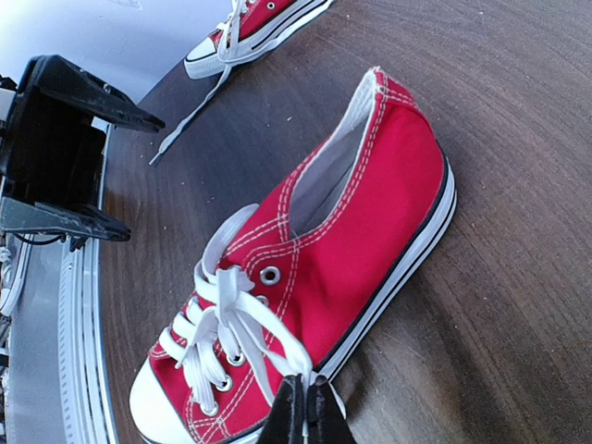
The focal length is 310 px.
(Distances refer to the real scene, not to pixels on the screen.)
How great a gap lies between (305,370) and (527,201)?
0.14 meters

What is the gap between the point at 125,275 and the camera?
0.29 meters

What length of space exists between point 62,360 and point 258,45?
0.47 meters

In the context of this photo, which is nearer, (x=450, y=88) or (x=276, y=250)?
(x=276, y=250)

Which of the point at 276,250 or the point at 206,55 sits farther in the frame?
the point at 206,55

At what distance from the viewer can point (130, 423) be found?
0.677ft

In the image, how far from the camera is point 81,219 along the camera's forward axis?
4.79 inches

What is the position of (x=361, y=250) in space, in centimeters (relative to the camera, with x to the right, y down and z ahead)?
(2.6, 1.3, 13.4)

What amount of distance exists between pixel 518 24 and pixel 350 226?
22.7 cm

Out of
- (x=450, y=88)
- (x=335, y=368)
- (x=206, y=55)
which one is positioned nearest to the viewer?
(x=335, y=368)

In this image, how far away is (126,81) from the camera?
521mm

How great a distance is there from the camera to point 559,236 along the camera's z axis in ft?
0.40

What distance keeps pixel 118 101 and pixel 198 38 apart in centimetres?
50.2

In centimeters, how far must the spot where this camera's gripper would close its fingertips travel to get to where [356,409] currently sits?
6.7

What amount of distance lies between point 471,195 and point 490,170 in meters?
0.02

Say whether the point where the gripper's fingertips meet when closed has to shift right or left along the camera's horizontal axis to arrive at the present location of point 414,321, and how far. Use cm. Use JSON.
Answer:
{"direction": "right", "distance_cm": 5.5}

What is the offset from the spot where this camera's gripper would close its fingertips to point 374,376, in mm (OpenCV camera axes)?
(35, 24, 50)

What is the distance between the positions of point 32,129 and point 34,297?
53.9 centimetres

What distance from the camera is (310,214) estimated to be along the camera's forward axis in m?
0.15

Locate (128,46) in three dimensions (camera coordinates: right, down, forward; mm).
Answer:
(-330, -331, 474)

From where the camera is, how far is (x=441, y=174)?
13.7cm

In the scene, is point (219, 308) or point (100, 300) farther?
point (100, 300)

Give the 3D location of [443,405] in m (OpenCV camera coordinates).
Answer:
(0.067, 0.087, 0.119)

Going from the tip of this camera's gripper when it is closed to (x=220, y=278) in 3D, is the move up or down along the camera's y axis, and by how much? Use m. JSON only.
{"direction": "up", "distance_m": 0.031}

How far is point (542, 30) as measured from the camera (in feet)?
0.54

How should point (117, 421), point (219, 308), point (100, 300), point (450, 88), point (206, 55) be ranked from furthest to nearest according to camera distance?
point (206, 55)
point (100, 300)
point (117, 421)
point (450, 88)
point (219, 308)

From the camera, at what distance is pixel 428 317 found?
14.1cm
